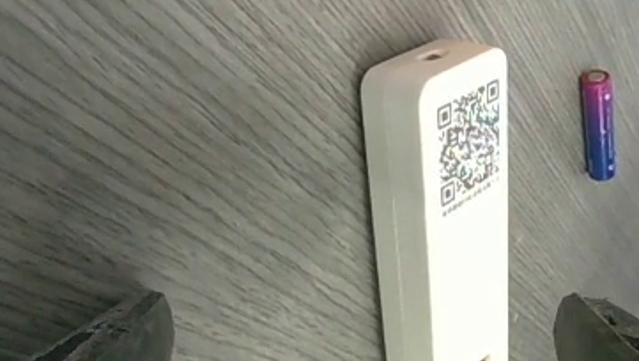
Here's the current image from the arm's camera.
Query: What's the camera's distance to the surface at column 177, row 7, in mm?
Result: 143 mm
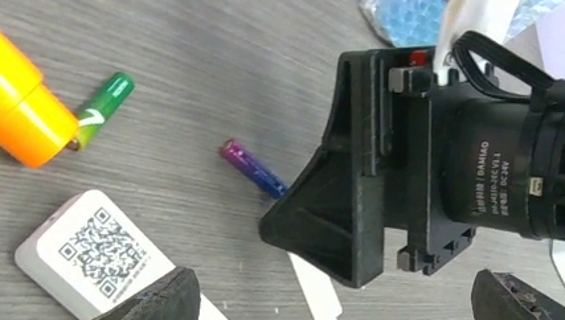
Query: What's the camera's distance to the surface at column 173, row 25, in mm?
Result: 309 mm
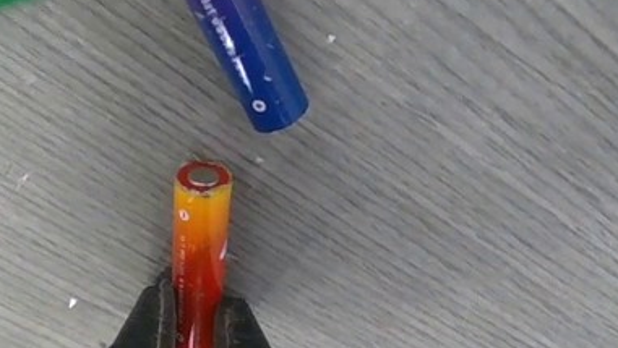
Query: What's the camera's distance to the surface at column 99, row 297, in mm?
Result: 145 mm
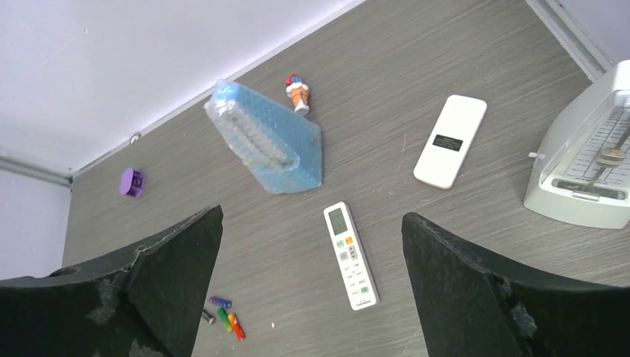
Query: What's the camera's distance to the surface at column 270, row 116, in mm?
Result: 427 mm
